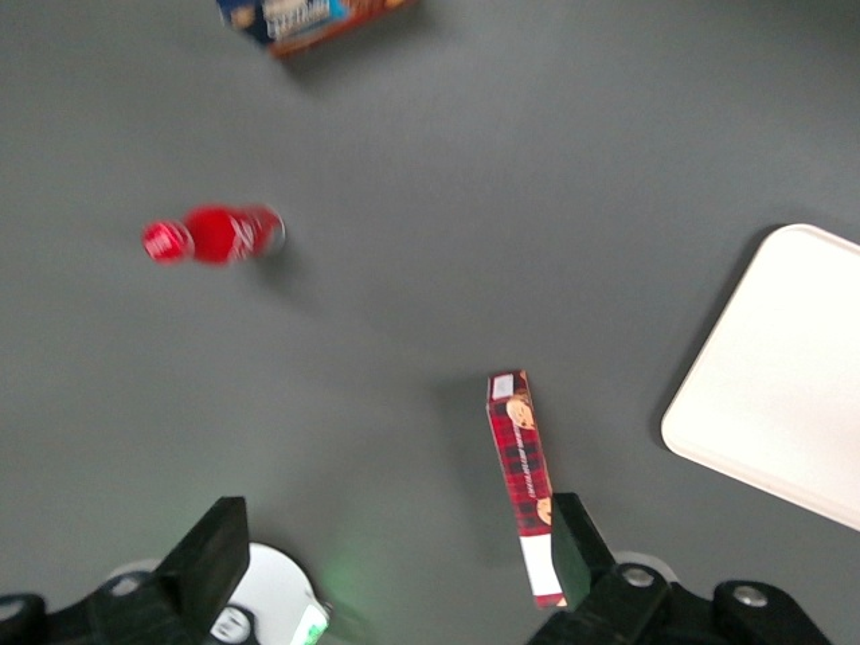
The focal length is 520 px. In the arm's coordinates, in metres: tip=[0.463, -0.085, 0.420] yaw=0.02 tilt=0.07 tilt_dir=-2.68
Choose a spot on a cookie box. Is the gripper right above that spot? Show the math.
Cookie box: pixel (520, 464)
Where the gripper would land: (444, 305)
Gap right in the image ≈ 0.075 m
Gap up in the image ≈ -0.142 m
Image right, in the arm's axes = (cos(yaw), sin(yaw)) = (cos(0.02), sin(0.02)) = (1.000, 0.020)
Image up, in the arm's axes = (-sin(yaw), cos(yaw)) = (-0.020, 1.000)
Move = gap right * image right + gap up * image up = 0.075 * (1.000, 0.020) + (-0.142) * (-0.020, 1.000) = (0.078, -0.140) m
Goal = tip + move = (0.463, -0.085) + (0.078, -0.140) = (0.541, -0.225) m
Length of the move = sqrt(0.078^2 + (-0.140)^2) = 0.160 m
Lined up (within 0.02 m)? 0.160 >= 0.02, so no
